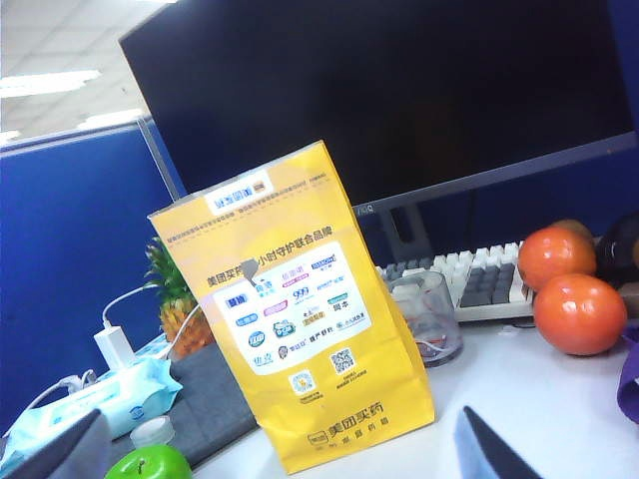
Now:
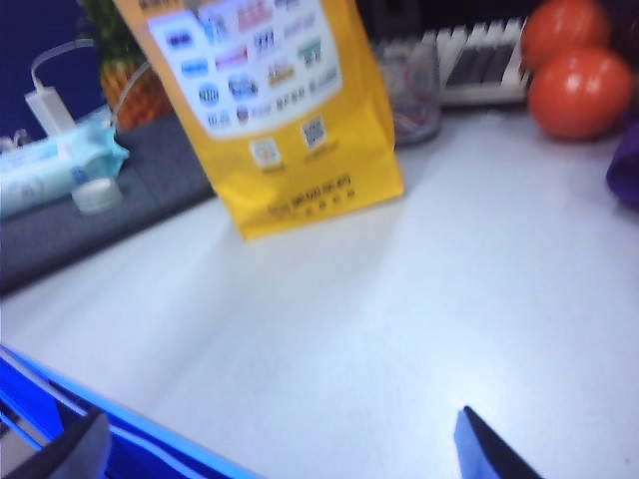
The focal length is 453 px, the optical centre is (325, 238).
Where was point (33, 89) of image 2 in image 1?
[102, 329]
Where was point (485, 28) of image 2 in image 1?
[487, 251]
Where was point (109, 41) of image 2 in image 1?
[171, 285]
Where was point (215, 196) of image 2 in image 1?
[259, 428]
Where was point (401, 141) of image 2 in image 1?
[427, 361]
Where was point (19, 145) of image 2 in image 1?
[85, 383]
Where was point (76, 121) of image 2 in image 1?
[136, 353]
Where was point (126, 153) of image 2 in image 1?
[179, 387]
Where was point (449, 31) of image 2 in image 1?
[456, 254]
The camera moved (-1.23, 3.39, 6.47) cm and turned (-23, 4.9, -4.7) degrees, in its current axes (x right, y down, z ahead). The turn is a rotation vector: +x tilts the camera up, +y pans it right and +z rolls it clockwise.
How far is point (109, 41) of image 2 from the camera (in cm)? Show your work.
Match in image 1: (171, 285)
Lens distortion: small
Corrected for the turn = (171, 285) rotated by (23, -4.9, 4.7) degrees = (122, 81)
Parallax in y = 81 − 41 = 40 px
Pixels from centre = 81 − 238 = -157 px
Depth = (focal length × move down − pixels from centre × move ahead) ÷ parallax = (453 × 3.39 − (-157) × 6.47) ÷ 40 = (1535.67 − (-1015.79)) ÷ 40 = 2551.46 ÷ 40 = 63.8 cm
